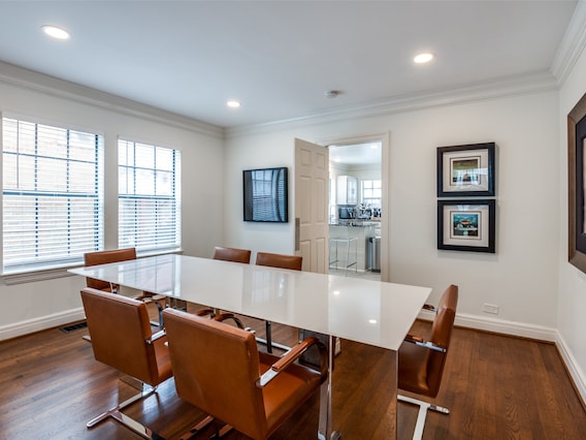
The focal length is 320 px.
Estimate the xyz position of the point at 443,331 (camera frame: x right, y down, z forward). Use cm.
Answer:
(70, 51, 146)

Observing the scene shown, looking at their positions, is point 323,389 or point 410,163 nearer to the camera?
point 323,389

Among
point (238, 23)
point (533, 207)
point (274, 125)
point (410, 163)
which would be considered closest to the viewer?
point (238, 23)

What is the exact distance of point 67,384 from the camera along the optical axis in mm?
2282

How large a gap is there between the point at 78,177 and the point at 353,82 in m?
3.11

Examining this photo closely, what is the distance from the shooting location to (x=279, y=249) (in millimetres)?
4692

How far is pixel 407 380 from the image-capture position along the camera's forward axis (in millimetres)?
1568

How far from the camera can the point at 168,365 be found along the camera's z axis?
1.68 meters

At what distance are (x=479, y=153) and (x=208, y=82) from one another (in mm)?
2839

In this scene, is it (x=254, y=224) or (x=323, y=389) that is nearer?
(x=323, y=389)

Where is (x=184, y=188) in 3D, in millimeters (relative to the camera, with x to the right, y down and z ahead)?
(-1582, -459, 4653)

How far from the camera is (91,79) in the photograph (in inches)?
127

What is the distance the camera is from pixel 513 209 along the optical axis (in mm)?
3072

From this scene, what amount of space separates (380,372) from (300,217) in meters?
1.87

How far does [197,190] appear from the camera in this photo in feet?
15.9

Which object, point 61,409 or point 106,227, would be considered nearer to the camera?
point 61,409

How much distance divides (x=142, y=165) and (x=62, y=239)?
1276 mm

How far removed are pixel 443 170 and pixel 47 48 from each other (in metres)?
3.77

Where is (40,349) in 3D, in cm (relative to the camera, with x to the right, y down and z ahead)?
(-222, 114, 284)

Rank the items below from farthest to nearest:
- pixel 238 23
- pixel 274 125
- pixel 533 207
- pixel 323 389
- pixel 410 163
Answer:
1. pixel 274 125
2. pixel 410 163
3. pixel 533 207
4. pixel 238 23
5. pixel 323 389

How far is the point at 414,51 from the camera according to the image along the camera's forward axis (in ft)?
8.34

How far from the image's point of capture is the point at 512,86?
3.03 m

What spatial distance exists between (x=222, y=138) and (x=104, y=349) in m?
4.00
